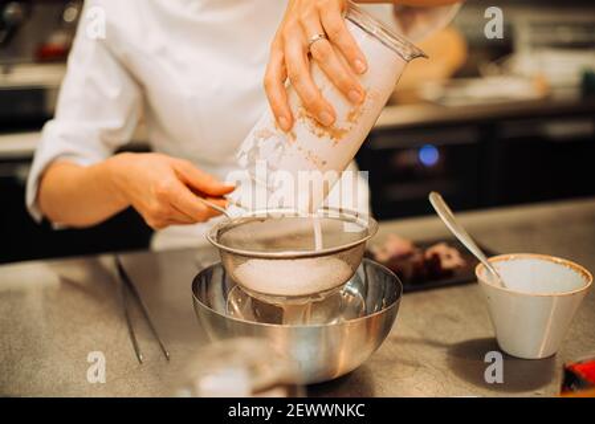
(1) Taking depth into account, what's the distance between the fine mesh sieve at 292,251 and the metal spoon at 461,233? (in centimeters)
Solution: About 19.1 cm
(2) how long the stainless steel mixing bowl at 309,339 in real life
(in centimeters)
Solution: About 19.6 cm
